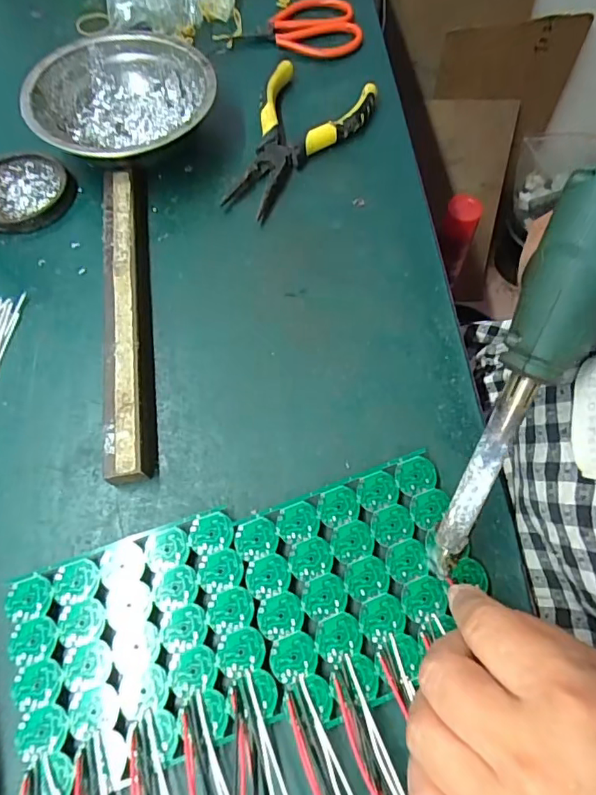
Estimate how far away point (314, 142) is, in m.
0.362
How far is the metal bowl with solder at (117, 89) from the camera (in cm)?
36.5
